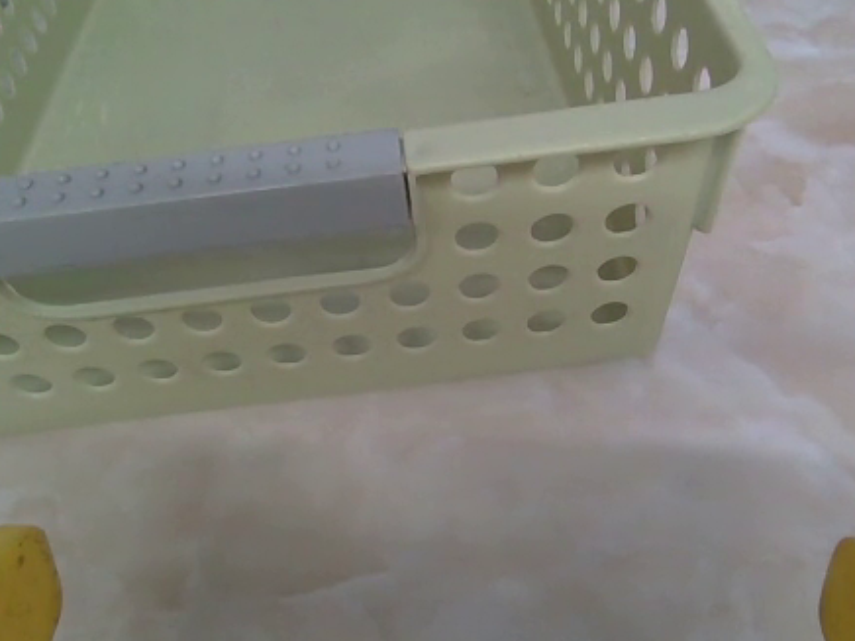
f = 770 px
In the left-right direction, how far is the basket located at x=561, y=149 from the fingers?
Right: 0.019 meters.
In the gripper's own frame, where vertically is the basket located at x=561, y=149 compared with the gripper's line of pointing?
Up: 0.038 meters.
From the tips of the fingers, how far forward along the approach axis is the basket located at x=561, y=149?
0.051 meters.
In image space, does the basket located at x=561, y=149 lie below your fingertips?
No.
